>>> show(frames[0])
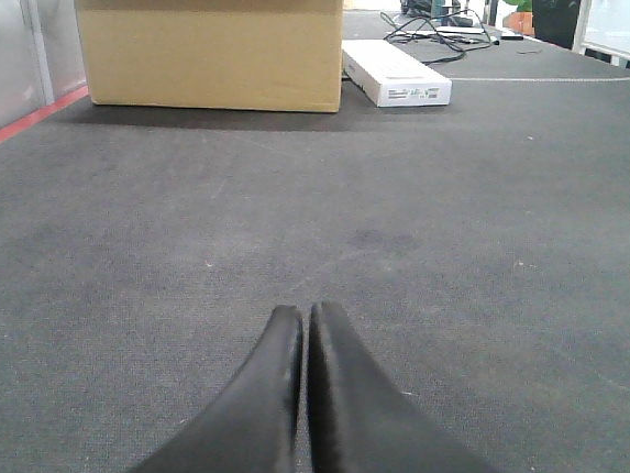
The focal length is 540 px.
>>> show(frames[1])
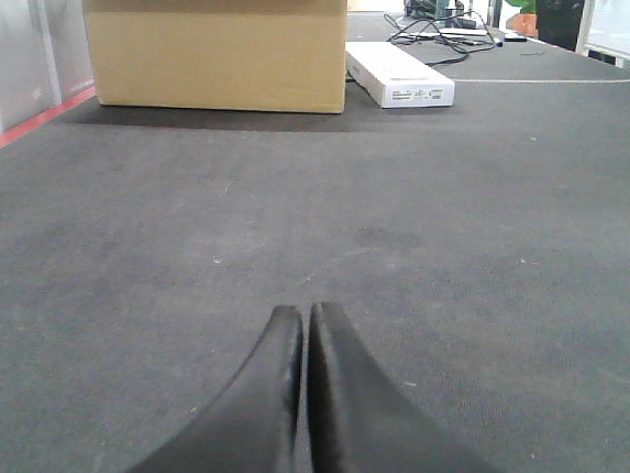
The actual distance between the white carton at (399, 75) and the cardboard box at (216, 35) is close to 37.6 centimetres.
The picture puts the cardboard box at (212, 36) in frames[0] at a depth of 91.2 centimetres.
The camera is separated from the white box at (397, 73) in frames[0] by 108.0 centimetres.
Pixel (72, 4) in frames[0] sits 102.0 centimetres from the camera.
